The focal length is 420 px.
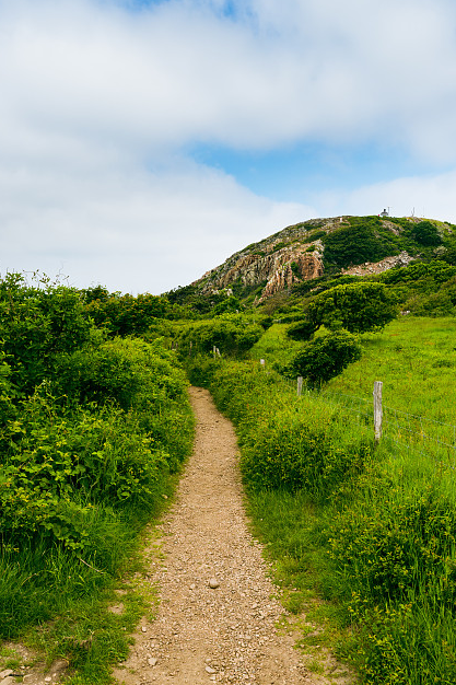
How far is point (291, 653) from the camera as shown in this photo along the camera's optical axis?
4738 mm

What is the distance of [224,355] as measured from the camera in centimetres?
3115

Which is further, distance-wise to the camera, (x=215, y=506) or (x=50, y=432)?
(x=215, y=506)

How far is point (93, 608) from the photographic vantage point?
5075 mm

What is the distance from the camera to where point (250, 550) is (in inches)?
277

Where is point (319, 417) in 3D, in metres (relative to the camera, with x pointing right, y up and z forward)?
(2.28, -1.90, 10.53)

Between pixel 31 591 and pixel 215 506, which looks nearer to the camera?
pixel 31 591

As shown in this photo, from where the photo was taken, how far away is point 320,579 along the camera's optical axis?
5783 mm

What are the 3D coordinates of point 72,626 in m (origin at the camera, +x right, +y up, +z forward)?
(-1.83, -3.36, 4.72)

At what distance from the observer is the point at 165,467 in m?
10.3

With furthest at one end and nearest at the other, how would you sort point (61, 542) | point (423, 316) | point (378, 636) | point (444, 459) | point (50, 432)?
point (423, 316)
point (444, 459)
point (50, 432)
point (61, 542)
point (378, 636)

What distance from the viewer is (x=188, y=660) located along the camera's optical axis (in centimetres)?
468

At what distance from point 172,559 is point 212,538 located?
1009 mm

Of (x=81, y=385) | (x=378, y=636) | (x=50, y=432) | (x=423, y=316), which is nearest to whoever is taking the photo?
(x=378, y=636)

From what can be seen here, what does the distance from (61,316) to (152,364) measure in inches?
337

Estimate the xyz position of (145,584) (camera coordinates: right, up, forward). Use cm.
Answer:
(-120, -355, 592)

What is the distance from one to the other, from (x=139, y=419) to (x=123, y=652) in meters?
6.77

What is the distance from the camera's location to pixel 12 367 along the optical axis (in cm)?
823

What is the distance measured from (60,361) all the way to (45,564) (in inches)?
184

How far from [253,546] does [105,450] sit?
3206 mm

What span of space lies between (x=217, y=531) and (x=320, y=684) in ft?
12.2

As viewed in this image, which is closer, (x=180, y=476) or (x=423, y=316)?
(x=180, y=476)

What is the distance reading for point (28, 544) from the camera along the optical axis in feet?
17.6
